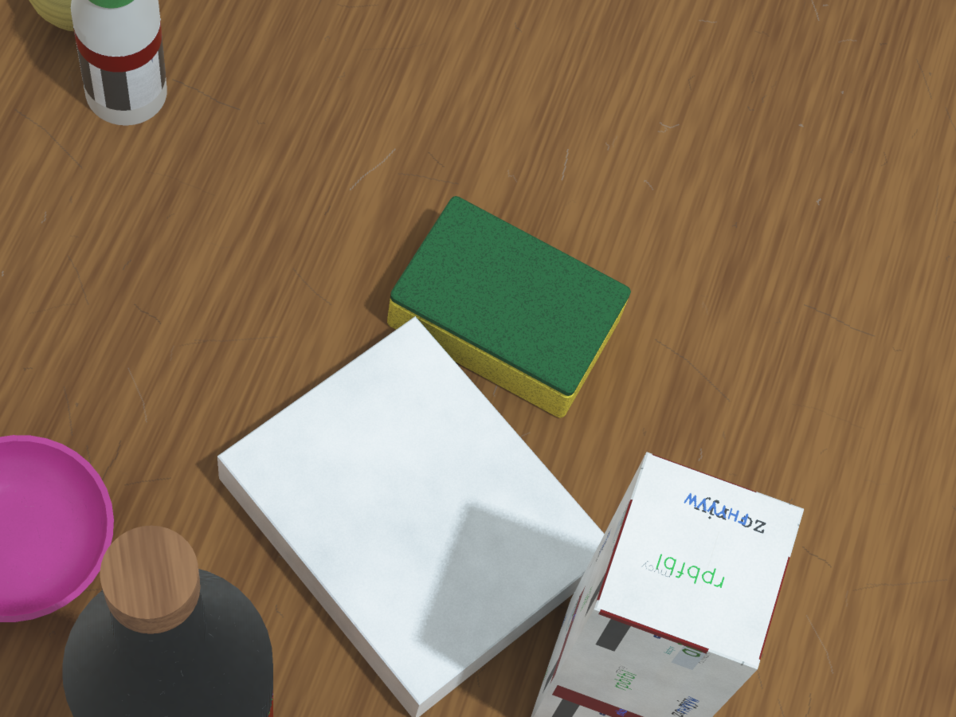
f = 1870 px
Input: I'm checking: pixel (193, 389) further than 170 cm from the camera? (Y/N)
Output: N
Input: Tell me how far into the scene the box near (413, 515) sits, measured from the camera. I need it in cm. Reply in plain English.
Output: I'd estimate 87.6 cm.
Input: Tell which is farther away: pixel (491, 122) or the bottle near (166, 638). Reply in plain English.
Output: The farther one is pixel (491, 122).
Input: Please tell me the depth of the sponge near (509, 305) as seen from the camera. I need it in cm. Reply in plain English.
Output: It's about 92.1 cm away.
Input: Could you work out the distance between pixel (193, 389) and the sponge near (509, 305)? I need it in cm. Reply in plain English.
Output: Close to 16.2 cm.
